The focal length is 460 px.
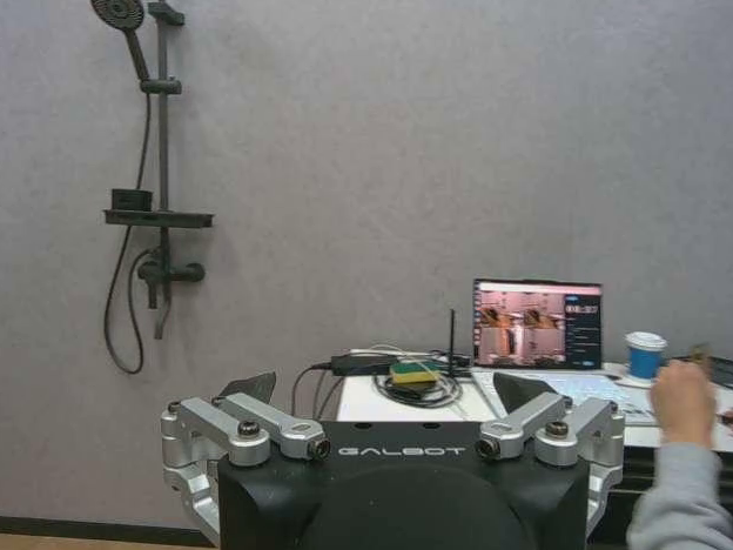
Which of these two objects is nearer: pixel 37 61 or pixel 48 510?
pixel 37 61

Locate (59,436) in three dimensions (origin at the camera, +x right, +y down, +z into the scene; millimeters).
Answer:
(-1035, 545, 1531)

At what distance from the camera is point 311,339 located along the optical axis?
144.8 cm

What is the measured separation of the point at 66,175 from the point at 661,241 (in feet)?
5.933

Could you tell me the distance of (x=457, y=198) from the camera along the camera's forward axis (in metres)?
1.367

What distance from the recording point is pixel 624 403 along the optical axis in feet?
3.461

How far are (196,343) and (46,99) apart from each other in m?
0.857

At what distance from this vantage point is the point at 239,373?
4.832 feet

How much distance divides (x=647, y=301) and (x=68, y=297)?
1806 mm

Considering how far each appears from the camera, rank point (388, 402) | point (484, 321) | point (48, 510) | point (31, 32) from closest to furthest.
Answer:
point (388, 402) < point (484, 321) < point (31, 32) < point (48, 510)

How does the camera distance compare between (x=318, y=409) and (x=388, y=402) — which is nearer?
(x=388, y=402)

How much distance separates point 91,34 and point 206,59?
0.343 meters

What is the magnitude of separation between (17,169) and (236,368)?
906 mm

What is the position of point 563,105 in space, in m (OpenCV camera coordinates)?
(0.563, -0.487, 1.316)

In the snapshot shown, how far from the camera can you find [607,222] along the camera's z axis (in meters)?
1.365

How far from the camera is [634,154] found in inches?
52.45

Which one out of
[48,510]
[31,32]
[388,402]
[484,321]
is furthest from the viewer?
[48,510]

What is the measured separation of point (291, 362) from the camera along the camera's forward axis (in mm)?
1462

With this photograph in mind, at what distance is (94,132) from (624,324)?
1710 millimetres

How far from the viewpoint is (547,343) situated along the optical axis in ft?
3.979

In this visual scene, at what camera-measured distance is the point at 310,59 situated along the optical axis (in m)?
1.317

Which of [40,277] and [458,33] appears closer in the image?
[458,33]

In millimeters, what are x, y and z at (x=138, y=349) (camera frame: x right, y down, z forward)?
(-735, 240, 1469)
